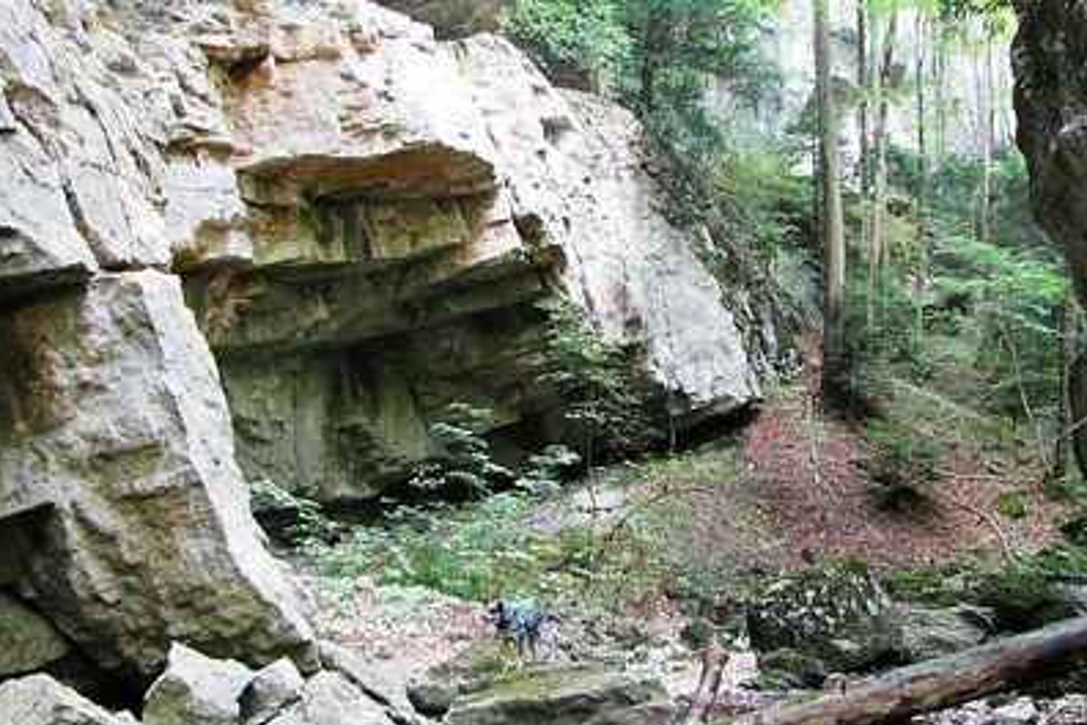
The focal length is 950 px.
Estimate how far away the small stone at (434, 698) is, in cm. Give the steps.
Edge pixels: (406, 694), (457, 694)
True size ≈ 34.3 cm
Size in pixels = 457 - 406 = 51 px
Distance = focal length * true size / size in pixels = 950 * 34.3 / 51 = 638.9 cm
